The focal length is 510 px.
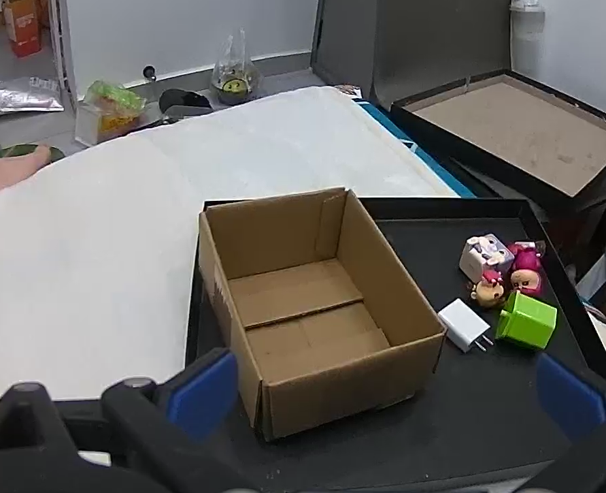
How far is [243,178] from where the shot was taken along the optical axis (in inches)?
26.51

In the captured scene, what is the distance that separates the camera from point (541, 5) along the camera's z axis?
3.189ft

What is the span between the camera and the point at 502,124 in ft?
2.870

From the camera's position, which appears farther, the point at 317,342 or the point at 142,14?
the point at 142,14

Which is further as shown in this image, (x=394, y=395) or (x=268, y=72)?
(x=268, y=72)

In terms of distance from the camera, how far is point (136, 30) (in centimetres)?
149.9

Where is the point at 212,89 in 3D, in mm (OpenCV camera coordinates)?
(-329, -541, 1696)

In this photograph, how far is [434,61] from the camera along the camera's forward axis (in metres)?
0.972

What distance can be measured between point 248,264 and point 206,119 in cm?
34.1

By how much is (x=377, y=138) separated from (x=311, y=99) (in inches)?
5.99

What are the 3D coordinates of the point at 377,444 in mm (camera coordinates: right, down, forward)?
(60, 173, 414)

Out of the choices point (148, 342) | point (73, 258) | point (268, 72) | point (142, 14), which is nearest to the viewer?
point (148, 342)

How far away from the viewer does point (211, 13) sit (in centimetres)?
158.2

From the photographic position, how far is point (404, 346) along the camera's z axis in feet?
1.209

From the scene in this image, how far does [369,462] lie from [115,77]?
1.556 m

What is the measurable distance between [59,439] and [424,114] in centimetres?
88.5

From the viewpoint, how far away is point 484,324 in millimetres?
489

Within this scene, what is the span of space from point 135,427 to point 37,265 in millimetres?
548

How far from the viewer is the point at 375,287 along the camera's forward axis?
19.25 inches

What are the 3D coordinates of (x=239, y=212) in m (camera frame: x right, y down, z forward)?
(-0.061, -0.031, 0.473)

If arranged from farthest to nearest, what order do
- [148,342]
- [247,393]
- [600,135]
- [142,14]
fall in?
1. [142,14]
2. [600,135]
3. [148,342]
4. [247,393]

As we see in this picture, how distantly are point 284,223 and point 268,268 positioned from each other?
6.2cm

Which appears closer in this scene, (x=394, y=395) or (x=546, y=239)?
(x=394, y=395)
